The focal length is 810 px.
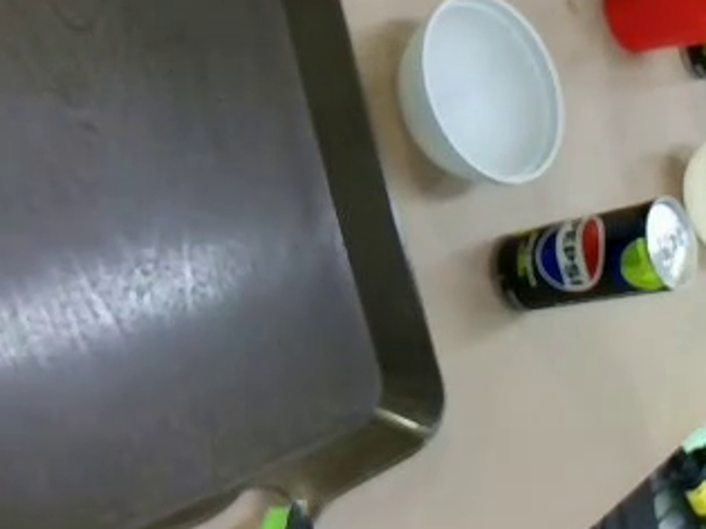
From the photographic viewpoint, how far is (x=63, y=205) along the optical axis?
0.341 m

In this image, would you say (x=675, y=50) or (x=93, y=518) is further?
(x=675, y=50)

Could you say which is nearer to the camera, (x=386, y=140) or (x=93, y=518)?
(x=93, y=518)

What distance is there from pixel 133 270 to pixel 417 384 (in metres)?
0.160

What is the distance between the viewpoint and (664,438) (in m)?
0.595

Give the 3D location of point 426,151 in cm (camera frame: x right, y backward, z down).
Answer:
(4.0, -44.7, -6.3)

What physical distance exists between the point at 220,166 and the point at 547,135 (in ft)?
0.668

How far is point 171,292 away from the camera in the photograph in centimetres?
37.3

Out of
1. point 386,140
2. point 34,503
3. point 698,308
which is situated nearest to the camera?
point 34,503

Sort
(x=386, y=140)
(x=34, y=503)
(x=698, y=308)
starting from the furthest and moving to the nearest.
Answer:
1. (x=698, y=308)
2. (x=386, y=140)
3. (x=34, y=503)

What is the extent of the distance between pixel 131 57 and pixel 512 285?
0.860ft

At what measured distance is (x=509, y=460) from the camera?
49.5 centimetres

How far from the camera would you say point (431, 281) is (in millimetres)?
472

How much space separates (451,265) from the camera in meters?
0.484

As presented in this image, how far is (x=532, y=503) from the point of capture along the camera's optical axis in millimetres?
501

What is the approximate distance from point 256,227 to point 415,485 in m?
0.169

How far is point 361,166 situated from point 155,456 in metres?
0.178

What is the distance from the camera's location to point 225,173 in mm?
400

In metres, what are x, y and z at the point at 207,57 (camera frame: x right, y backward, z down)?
(-0.076, -0.399, -0.103)

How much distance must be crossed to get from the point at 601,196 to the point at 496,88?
0.498ft

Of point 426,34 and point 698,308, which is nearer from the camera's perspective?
point 426,34

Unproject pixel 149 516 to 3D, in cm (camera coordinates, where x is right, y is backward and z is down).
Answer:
(-9.4, -35.1, 11.4)

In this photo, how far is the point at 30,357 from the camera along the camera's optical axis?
324 millimetres
